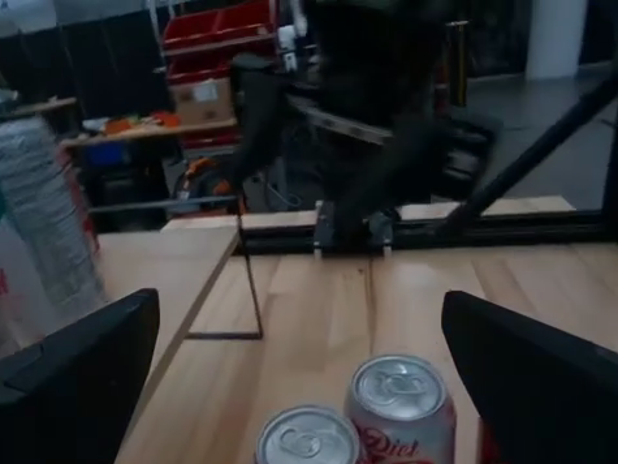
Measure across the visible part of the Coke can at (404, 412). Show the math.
Physical span: about 6.3 cm
Edges: (346, 412), (454, 412)
Span in pixels = 454 - 346 = 108 px
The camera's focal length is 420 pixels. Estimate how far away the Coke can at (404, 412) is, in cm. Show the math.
Distance from the camera = focal length * physical span / span in pixels = 420 * 6.3 / 108 = 24.5 cm
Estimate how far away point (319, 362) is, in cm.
45.9
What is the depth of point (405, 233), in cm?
67.0
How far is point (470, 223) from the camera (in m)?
0.66
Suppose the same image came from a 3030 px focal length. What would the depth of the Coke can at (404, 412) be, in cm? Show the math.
Distance from the camera = focal length * physical span / span in pixels = 3030 * 6.3 / 108 = 176.8 cm
